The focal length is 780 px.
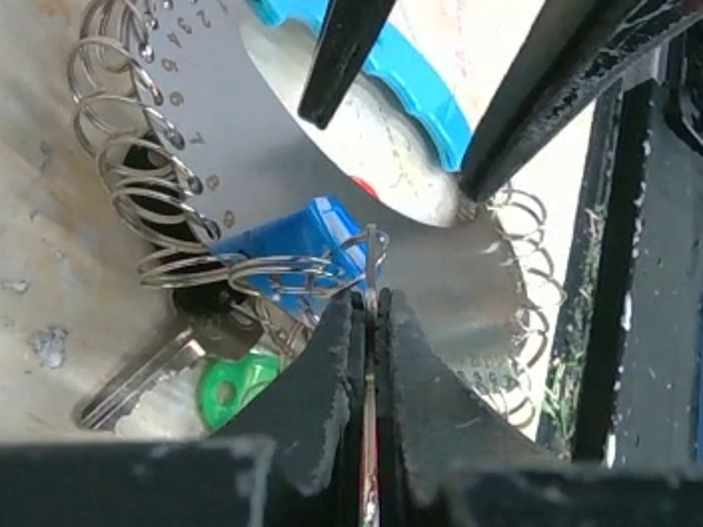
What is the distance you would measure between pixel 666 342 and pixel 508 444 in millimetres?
295

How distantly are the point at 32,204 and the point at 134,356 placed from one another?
0.136 feet

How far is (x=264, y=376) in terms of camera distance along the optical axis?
0.205 metres

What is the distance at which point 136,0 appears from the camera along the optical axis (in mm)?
193

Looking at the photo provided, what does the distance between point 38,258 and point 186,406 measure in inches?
1.92

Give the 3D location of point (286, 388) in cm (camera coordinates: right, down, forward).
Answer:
(-0.8, 1.5, 9.8)

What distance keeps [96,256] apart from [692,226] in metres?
0.310

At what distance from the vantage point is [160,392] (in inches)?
7.33

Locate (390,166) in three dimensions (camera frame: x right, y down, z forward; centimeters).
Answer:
(1.3, -3.2, 25.4)

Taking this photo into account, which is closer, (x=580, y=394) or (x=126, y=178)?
(x=126, y=178)

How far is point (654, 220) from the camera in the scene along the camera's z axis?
1.199ft

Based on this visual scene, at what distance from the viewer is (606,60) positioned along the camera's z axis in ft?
0.389

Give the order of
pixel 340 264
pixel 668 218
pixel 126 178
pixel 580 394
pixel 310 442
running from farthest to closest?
pixel 668 218 > pixel 580 394 > pixel 126 178 > pixel 340 264 > pixel 310 442

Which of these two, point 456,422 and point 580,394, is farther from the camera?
point 580,394

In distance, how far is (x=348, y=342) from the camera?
11.5 cm

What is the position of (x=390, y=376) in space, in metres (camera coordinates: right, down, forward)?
(0.005, 0.014, 0.101)

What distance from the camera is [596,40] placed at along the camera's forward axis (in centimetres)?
11.6

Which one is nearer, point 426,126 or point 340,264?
point 340,264

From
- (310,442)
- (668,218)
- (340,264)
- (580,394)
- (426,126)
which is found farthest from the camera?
(668,218)

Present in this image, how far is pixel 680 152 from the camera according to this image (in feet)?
1.304

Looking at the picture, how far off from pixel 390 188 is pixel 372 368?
15.0 centimetres

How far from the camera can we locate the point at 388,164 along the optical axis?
0.832ft

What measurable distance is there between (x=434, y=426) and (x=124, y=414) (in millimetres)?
113
